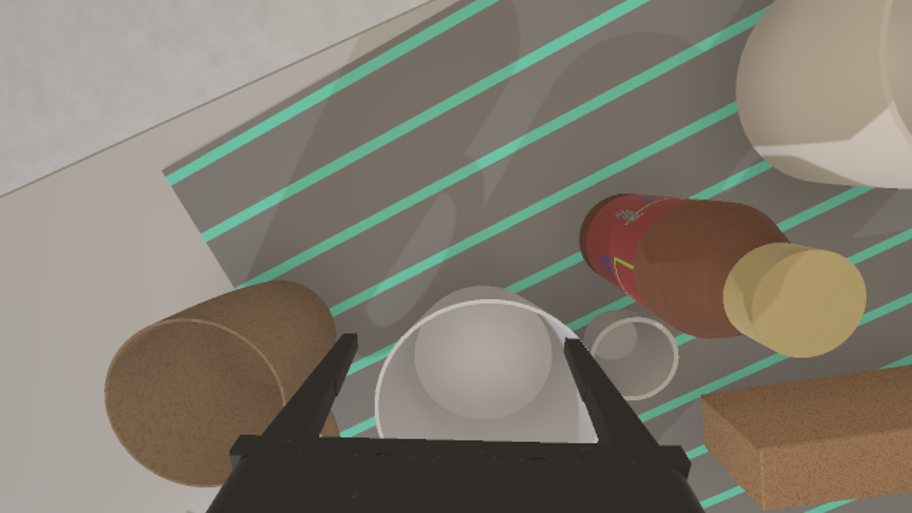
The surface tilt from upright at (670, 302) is 25°.
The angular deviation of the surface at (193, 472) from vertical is 0°.
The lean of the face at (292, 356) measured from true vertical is 1°.
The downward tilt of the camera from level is 80°.
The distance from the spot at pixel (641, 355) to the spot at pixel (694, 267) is 12.5 centimetres.
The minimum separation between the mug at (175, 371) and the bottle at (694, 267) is 14.7 centimetres.
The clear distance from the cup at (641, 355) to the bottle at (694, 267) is 1.1 centimetres.
